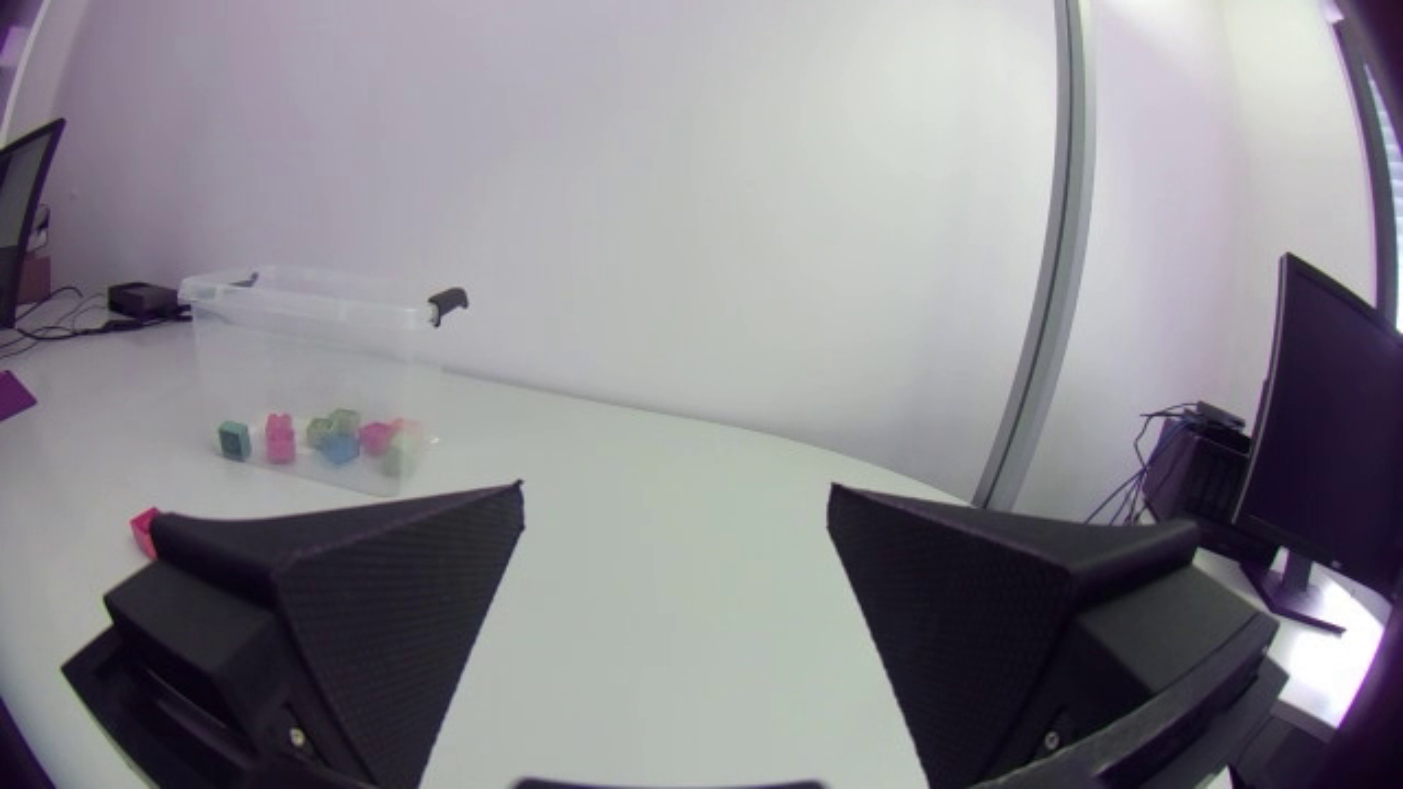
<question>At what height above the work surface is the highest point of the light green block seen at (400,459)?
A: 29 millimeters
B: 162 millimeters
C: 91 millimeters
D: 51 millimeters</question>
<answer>D</answer>
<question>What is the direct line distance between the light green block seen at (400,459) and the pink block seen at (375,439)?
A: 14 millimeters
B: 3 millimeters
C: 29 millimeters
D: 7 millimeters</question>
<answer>C</answer>
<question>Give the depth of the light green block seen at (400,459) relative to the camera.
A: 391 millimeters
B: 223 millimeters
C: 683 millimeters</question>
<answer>A</answer>
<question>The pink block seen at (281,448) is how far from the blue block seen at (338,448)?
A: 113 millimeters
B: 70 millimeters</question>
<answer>B</answer>
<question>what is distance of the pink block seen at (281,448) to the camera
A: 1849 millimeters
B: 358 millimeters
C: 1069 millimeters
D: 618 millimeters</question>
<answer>B</answer>
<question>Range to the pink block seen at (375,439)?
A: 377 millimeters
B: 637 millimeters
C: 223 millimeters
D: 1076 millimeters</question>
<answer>A</answer>
